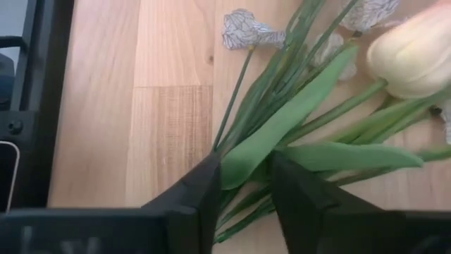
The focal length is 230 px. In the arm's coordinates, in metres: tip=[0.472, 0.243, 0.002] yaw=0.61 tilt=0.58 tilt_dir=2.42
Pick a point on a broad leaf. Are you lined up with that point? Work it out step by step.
Broad leaf: pixel (243, 166)
Going straight down, the gripper lands at: (247, 164)
Offset right in the picture ~ -0.001 m
Offset up in the picture ~ -0.001 m
Picture right, in the arm's axes = (cos(yaw), sin(yaw)) = (cos(0.61), sin(0.61)) = (0.820, 0.573)
Picture up, in the arm's axes = (-sin(yaw), cos(yaw)) = (-0.573, 0.820)
Move = offset right * picture right + offset up * picture up = -0.001 * (0.820, 0.573) + (-0.001) * (-0.573, 0.820) = (0.000, -0.001) m
New position = tip + move = (0.472, 0.243) + (0.000, -0.001) = (0.472, 0.242) m
Length of the move = sqrt(0.000**2 + (-0.001)**2) = 0.001 m
Lined up (within 0.02 m)? 0.001 < 0.02, so yes
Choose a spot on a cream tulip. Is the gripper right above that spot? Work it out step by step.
Cream tulip: pixel (412, 49)
Going straight down, the gripper lands at: (247, 164)
Offset right in the picture ~ 0.064 m
Offset up in the picture ~ 0.041 m
Picture right, in the arm's axes = (cos(yaw), sin(yaw)) = (cos(0.61), sin(0.61)) = (0.820, 0.573)
Picture up, in the arm's axes = (-sin(yaw), cos(yaw)) = (-0.573, 0.820)
Move = offset right * picture right + offset up * picture up = 0.064 * (0.820, 0.573) + 0.041 * (-0.573, 0.820) = (0.029, 0.070) m
New position = tip + move = (0.472, 0.243) + (0.029, 0.070) = (0.501, 0.313) m
Length of the move = sqrt(0.029**2 + 0.070**2) = 0.076 m
Lined up (within 0.02 m)? 0.076 >= 0.02, so no
